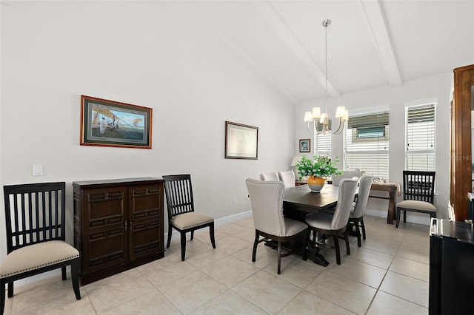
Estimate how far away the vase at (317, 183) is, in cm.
326.0
